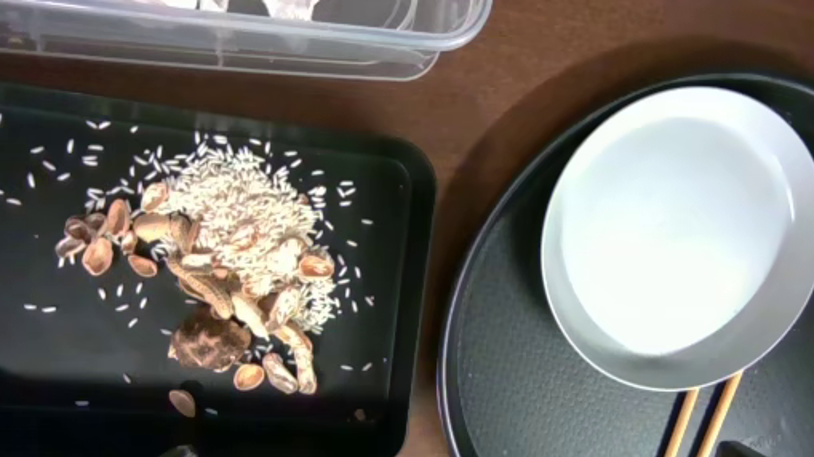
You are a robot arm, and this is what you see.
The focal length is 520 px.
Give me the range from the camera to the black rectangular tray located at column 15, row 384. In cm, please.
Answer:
I'd estimate 29.4 centimetres.
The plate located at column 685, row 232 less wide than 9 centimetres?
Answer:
no
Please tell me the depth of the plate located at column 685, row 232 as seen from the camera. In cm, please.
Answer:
Roughly 34.0 centimetres.
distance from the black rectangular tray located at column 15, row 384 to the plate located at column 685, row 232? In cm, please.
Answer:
41.5 centimetres or so.
